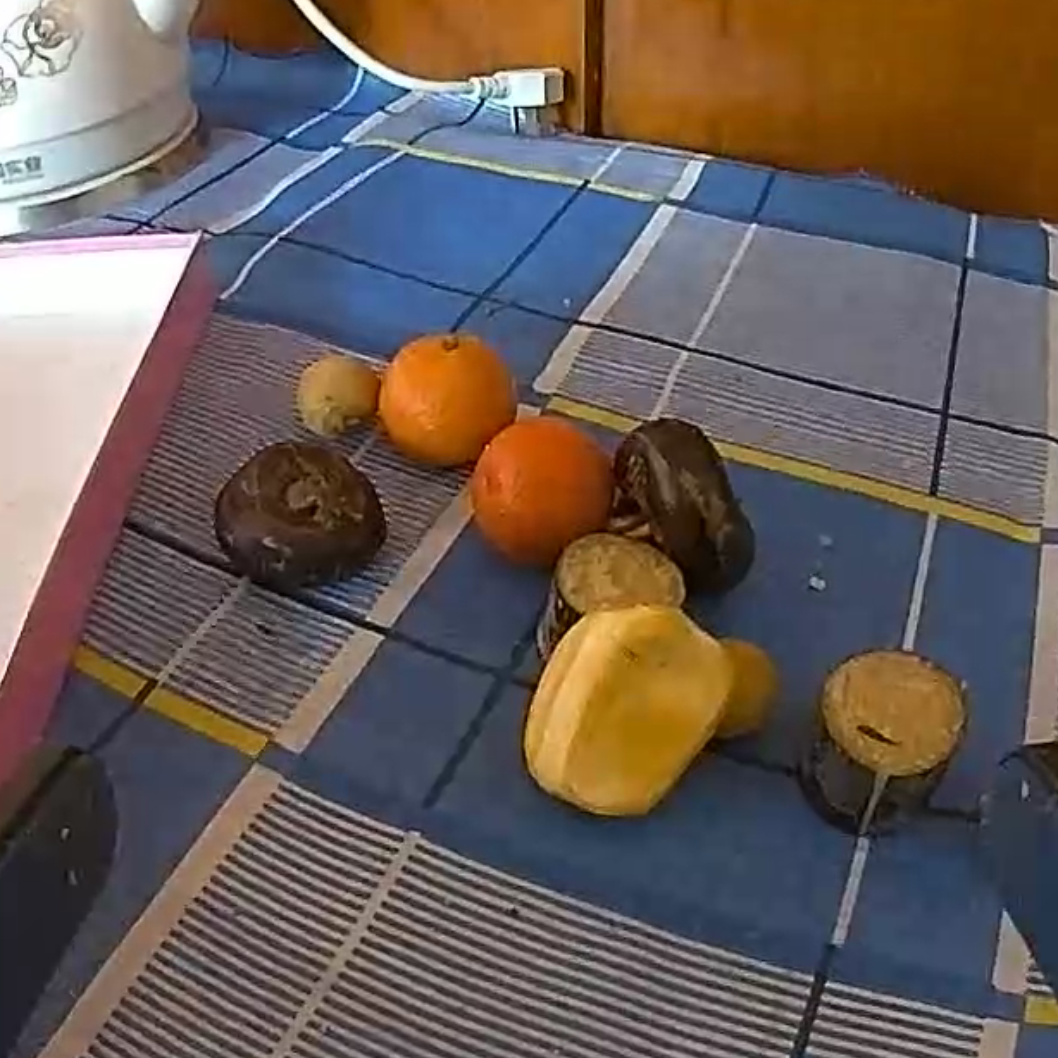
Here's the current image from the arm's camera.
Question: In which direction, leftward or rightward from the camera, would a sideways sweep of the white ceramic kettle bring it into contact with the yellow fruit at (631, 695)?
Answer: Rightward

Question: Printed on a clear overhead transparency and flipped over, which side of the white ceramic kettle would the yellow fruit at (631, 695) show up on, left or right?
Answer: Left

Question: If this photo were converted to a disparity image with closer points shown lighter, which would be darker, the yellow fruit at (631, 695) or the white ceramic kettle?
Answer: The white ceramic kettle

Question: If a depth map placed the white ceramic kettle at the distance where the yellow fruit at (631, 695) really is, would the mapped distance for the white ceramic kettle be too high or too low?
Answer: Too low

